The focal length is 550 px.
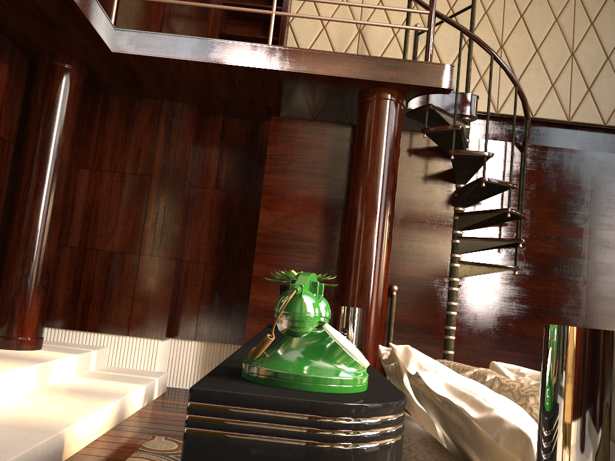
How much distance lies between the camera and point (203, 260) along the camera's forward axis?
4.41m

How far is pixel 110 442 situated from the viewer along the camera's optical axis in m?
2.63

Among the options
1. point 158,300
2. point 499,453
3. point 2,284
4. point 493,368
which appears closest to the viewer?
point 499,453

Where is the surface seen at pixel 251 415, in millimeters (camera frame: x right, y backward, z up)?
(-55, -537, -180)

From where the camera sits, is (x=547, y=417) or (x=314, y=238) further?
(x=314, y=238)

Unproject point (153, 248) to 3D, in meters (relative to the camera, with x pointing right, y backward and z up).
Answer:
(-1.17, -4.17, -0.14)

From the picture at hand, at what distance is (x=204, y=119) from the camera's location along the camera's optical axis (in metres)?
4.55

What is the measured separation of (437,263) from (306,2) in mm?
2501

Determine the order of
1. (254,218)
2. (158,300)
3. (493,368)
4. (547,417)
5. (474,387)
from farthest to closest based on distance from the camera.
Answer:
1. (254,218)
2. (158,300)
3. (493,368)
4. (474,387)
5. (547,417)

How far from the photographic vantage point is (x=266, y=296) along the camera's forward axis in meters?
3.83

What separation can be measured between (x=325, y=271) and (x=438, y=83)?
144 centimetres

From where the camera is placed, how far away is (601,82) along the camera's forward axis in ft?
15.3

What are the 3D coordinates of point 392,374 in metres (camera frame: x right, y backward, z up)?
(0.23, -1.52, -0.40)

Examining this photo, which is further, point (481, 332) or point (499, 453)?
point (481, 332)

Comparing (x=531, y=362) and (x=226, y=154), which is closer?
(x=531, y=362)

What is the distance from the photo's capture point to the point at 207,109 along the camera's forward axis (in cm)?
443

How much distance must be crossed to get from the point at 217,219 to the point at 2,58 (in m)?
1.84

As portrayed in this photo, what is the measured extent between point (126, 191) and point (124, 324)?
3.29 ft

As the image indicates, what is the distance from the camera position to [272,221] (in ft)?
12.8

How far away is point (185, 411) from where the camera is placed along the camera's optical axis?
3487 mm

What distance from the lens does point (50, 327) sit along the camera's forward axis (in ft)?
13.4

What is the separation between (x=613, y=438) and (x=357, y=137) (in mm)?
3377

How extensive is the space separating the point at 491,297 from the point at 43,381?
2.88 meters
